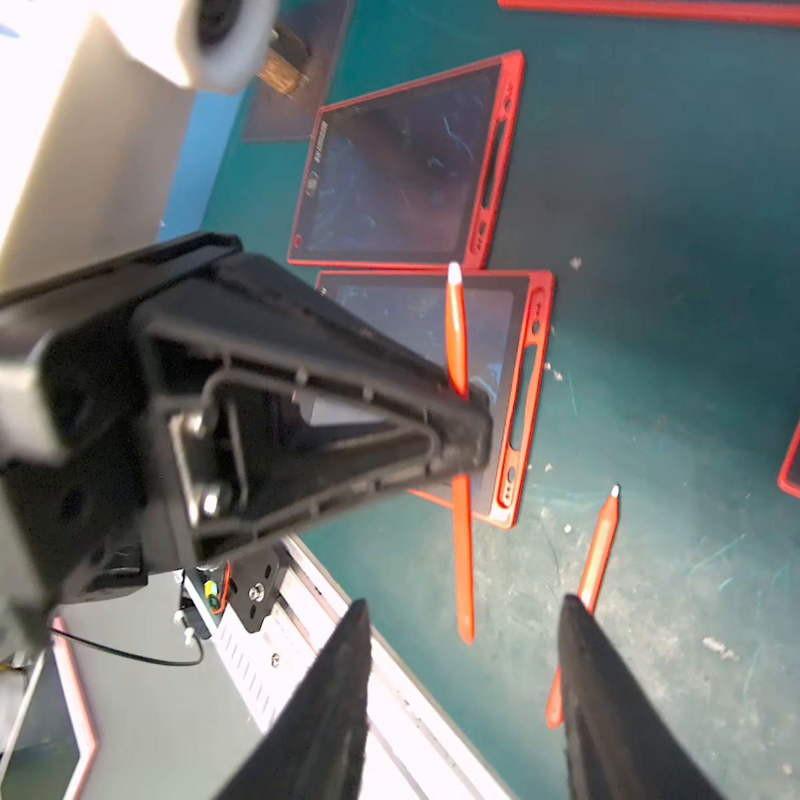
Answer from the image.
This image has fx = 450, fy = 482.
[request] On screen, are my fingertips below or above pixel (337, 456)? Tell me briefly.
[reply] The fingertips appear below pixel (337, 456) in the 2D image.
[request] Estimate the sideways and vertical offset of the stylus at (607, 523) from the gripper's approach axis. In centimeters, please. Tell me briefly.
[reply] It's 7.8 cm to the right and 8.0 cm down.
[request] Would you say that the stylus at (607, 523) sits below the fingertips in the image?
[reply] No.
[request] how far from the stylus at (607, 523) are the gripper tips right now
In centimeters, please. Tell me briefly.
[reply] It's 15.9 cm.
